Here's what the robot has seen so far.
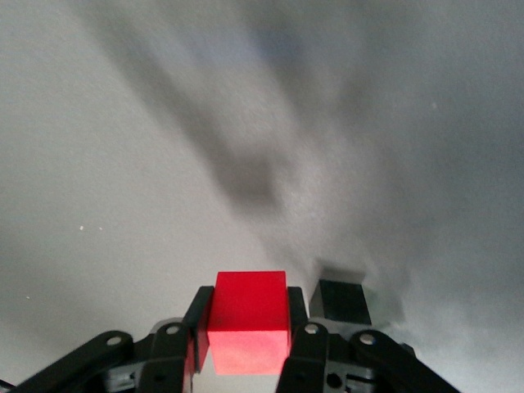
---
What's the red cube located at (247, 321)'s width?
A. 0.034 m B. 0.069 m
A
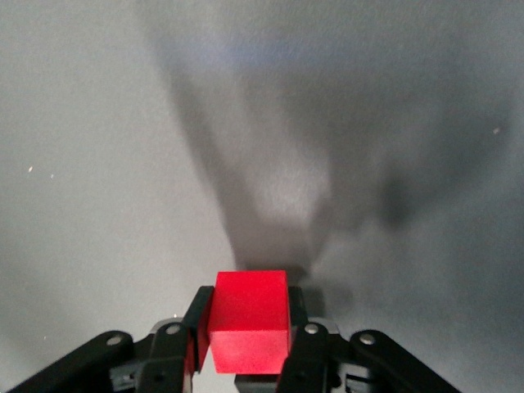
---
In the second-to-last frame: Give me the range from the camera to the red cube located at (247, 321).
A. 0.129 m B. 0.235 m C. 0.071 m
A
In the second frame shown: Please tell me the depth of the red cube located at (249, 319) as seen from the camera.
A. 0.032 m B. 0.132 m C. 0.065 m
B
